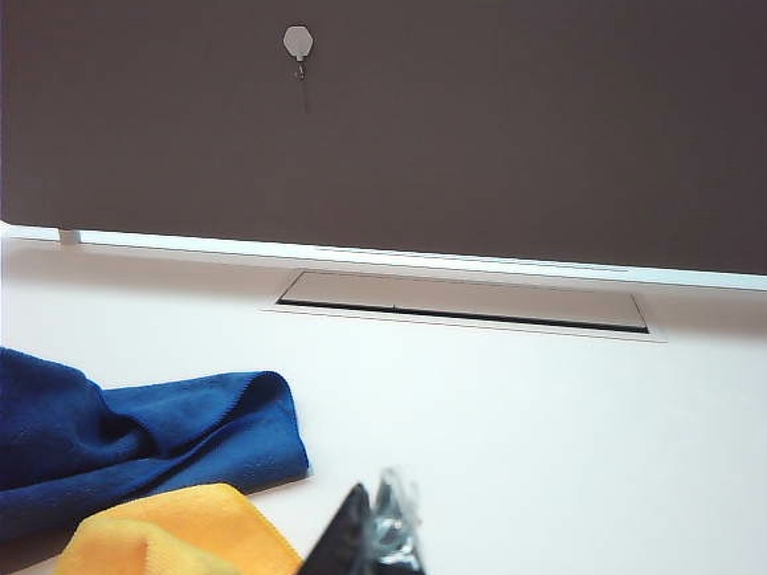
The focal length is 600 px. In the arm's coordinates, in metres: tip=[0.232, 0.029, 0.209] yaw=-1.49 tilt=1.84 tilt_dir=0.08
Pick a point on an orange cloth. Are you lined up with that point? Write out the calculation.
Orange cloth: pixel (202, 533)
Where the gripper would land, going straight down: below the picture
Offset right in the picture ≈ -0.107 m
Offset up in the picture ≈ 0.172 m
Picture right, in the arm's axes = (cos(yaw), sin(yaw)) = (cos(-1.49), sin(-1.49)) = (0.081, -0.997)
Picture up, in the arm's axes = (-sin(yaw), cos(yaw)) = (0.997, 0.081)
Move = offset right · picture right + offset up · picture up = -0.107 · (0.081, -0.997) + 0.172 · (0.997, 0.081) = (0.163, 0.121) m
Goal = tip + move = (0.232, 0.029) + (0.163, 0.121) = (0.395, 0.150) m
Length of the move = √(0.163² + 0.121²) = 0.203 m
Lined up (within 0.02 m)? 0.203 ≥ 0.02, so no
